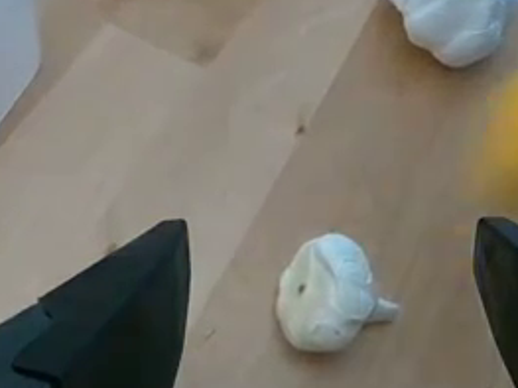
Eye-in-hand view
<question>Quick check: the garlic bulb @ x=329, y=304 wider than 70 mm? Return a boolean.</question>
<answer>false</answer>
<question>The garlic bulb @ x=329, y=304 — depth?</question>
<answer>19.2 cm</answer>
